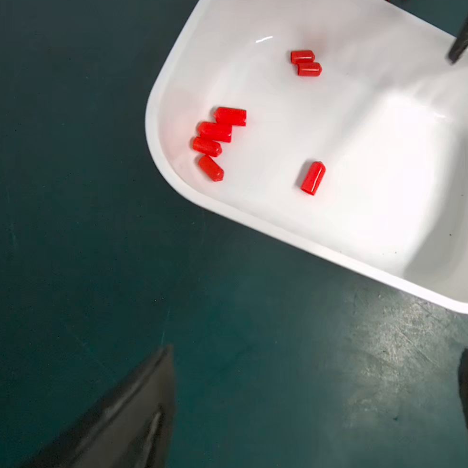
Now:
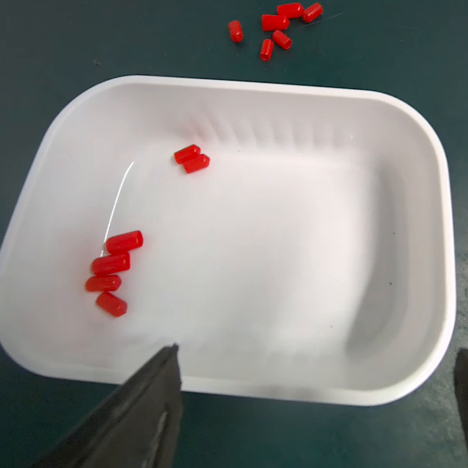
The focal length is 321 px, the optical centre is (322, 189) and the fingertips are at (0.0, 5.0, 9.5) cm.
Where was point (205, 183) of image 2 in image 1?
[311, 90]
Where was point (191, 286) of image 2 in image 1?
[284, 176]
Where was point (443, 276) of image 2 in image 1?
out of view
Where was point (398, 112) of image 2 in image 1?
out of view
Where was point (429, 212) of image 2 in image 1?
out of view
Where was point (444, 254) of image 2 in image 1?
out of view
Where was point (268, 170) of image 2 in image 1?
[369, 101]
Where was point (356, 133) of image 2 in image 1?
[460, 98]
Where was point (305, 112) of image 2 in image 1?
[431, 61]
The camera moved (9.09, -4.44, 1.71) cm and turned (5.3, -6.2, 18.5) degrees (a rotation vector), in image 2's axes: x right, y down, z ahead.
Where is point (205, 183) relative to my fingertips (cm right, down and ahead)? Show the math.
In image 1: (311, 90)
Lens distortion: small
Without the rotation = (311, 90) rotated by (-5.3, 6.2, -18.5) degrees = (320, 124)
Disparity in x = 320 - 205 = 115 px
Pixels from centre = 320 - 322 = -2 px
Depth = (focal length · move right - pixels from centre · move ahead) / disparity = (321 · 9.09 - (-2) · 1.71) / 115 = (2917.89 - (-3.42)) / 115 = 2921.31 / 115 = 25.4 cm
Right of the camera = (x - centre x) · depth / focal length = (205 - 322) · 25.4 / 321 = -9.3 cm
Down from the camera = (y - centre y) · depth / focal length = (183 - 189) · 25.4 / 321 = -0.5 cm
From the fingertips = (right, down, depth) - fingertips = (-9.3, -0.5, 25.4) - (0.0, 5.0, 9.5) = (-9.3, -5.5, 15.9) cm
Would the fingertips close on that exact spot? no
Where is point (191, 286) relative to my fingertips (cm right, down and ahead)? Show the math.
In image 1: (284, 176)
Lens distortion: small
Without the rotation = (284, 176) rotated by (-5.3, 6.2, -18.5) degrees = (321, 212)
Disparity in x = 321 - 191 = 130 px
Pixels from centre = 321 - 322 = -1 px
Depth = (focal length · move right - pixels from centre · move ahead) / disparity = (321 · 9.09 - (-1) · 1.71) / 130 = (2917.89 - (-1.71)) / 130 = 2919.6 / 130 = 22.5 cm
Right of the camera ≈ -9.2 cm
Down from the camera ≈ 6.4 cm
From the fingertips = (right, down, depth) - fingertips = (-9.2, 6.4, 22.5) - (0.0, 5.0, 9.5) = (-9.2, 1.4, 13.0) cm
Would the fingertips close on that exact spot? no
